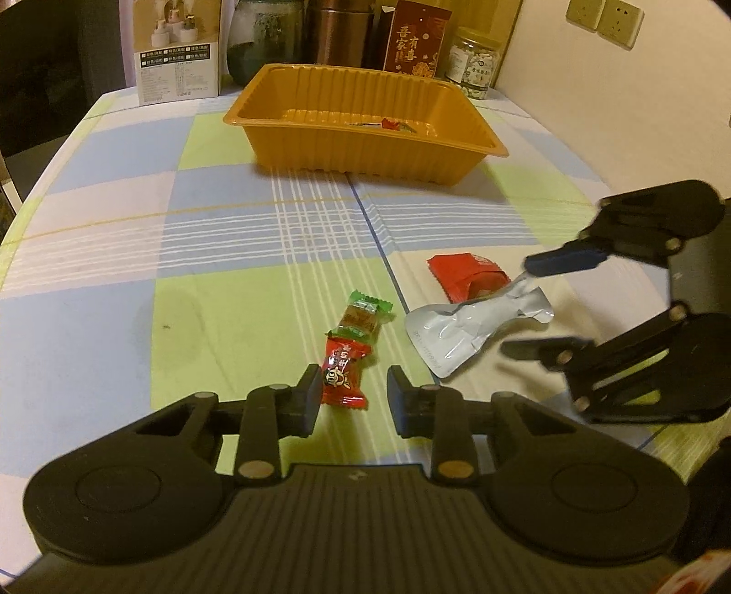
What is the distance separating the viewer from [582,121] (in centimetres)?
48.4

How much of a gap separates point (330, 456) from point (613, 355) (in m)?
0.154

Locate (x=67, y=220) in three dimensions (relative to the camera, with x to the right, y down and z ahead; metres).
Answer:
(-0.286, -0.068, 0.241)

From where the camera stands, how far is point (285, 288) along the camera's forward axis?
0.239 metres

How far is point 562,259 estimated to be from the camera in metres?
0.186

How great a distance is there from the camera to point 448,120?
0.409 metres

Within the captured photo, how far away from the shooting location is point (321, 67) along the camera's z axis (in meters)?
0.394

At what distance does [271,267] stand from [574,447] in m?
0.226

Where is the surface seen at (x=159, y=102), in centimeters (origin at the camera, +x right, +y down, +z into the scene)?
(-30.8, -29.0, 40.8)

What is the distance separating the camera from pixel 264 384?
19.2cm

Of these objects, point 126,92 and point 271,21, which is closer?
point 271,21

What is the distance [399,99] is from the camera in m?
0.426

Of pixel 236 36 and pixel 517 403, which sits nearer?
pixel 517 403

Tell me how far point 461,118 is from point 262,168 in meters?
0.251

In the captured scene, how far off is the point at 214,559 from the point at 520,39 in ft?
2.909

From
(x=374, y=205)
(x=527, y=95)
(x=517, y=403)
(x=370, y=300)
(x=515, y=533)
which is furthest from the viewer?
(x=527, y=95)

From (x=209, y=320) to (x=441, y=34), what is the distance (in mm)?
598

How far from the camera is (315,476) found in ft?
0.193

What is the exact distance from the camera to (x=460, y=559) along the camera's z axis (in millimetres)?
38

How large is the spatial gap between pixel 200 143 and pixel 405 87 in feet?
0.923

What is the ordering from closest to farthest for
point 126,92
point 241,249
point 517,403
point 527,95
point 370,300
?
point 517,403 → point 370,300 → point 241,249 → point 126,92 → point 527,95

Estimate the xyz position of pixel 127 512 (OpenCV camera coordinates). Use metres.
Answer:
(-0.040, 0.039, 0.040)

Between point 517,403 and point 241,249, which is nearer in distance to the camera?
point 517,403
